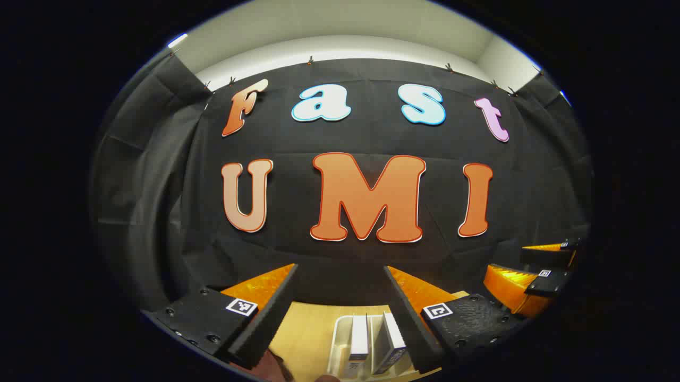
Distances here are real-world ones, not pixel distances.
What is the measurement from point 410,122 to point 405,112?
5.2 centimetres

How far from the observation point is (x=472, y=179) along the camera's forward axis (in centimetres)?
46.6

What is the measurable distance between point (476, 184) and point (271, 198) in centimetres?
74.2

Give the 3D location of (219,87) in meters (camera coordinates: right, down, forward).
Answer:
(-0.813, -0.817, 0.713)

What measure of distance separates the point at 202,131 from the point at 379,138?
3.147ft

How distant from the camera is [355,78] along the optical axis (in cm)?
58.5

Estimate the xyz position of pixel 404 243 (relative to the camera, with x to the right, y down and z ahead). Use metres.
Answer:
(0.221, 0.191, 0.527)

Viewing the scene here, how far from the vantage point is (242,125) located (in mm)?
636

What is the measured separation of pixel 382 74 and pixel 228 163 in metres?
0.839

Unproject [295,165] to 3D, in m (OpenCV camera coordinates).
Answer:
(-0.154, -0.113, 0.576)

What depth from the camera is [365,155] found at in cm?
54.5

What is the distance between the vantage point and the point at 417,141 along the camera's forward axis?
1.764 ft

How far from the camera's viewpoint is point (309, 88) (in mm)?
599

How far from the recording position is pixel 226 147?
658mm

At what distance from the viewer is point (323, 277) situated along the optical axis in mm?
563

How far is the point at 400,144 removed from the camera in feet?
1.772

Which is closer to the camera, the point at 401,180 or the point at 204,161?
the point at 401,180

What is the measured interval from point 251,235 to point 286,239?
0.541 feet

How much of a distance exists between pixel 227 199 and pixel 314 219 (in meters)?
0.419
